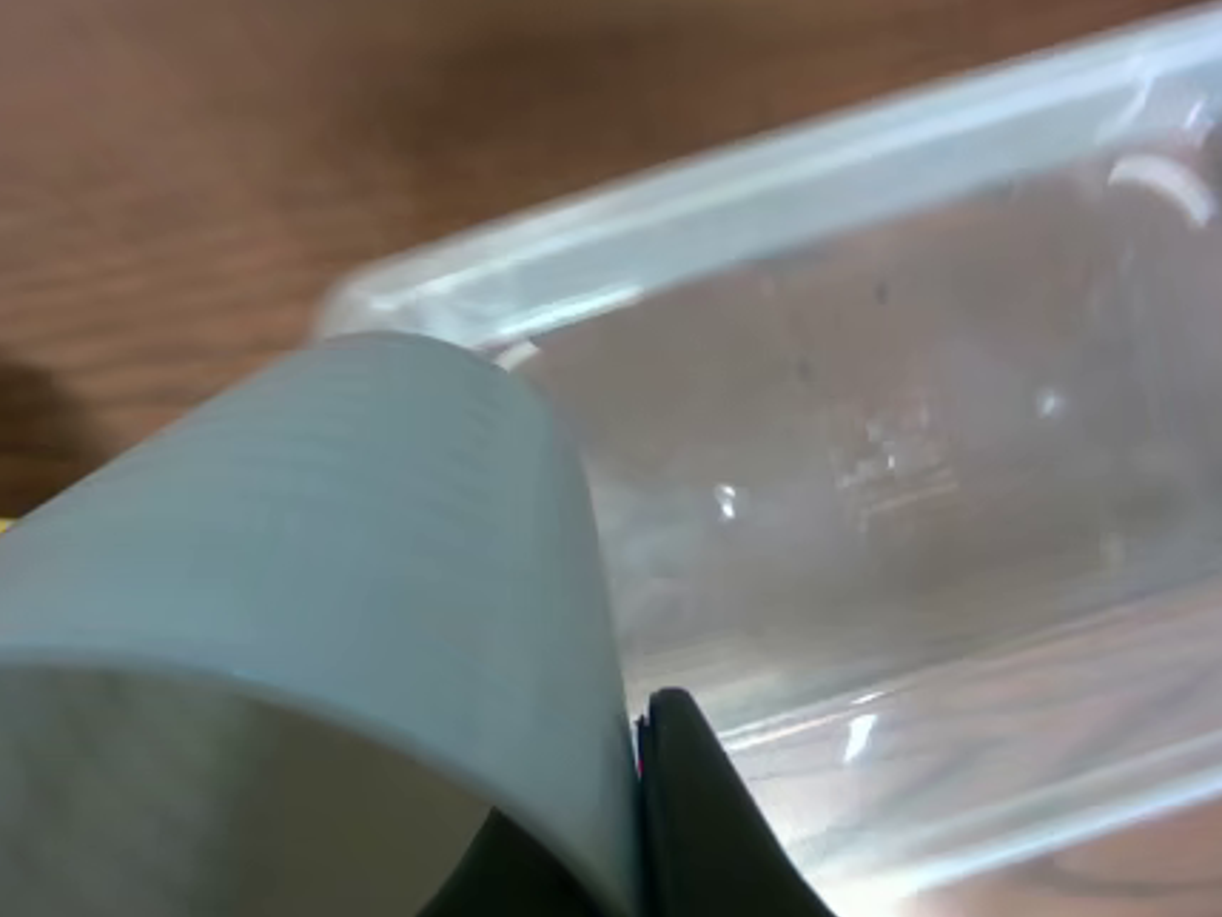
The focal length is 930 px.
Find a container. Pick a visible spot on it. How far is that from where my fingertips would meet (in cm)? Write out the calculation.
Where the fingertips would meet: at (596, 736), depth ≈ 9.5 cm
Container: at (1018, 360), depth ≈ 32.8 cm
Forward = object depth - fingertip depth = 32.8 - 9.5 = 23.3 cm
Right of the fingertips ≈ 14.8 cm
Down from the fingertips ≈ -5.1 cm
Distance = √(forward² + right² + down²) = √(23.3² + 14.8² + (-5.1)²) = 28.1 cm
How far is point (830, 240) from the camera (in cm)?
32.8
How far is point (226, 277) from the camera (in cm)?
32.5
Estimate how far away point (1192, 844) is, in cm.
32.6
